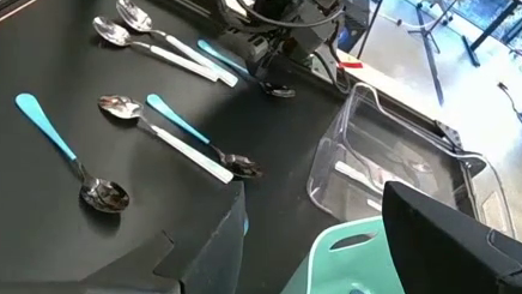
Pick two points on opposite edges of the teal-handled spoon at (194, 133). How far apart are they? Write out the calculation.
Actual size ≈ 16.4 cm
Edge pixels: (146, 100), (255, 176)
Size in the image = √((255 − 146)² + (176 − 100)²) = 133 px
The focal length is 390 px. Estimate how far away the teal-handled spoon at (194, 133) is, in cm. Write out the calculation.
Distance = focal length × actual size / size in the image = 390 × 16.4 / 133 = 48.1 cm
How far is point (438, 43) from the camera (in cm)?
401.2
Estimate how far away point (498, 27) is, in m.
4.178
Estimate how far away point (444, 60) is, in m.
3.744
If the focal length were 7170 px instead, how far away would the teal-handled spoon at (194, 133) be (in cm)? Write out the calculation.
Distance = focal length × actual size / size in the image = 7170 × 16.4 / 133 = 884.1 cm
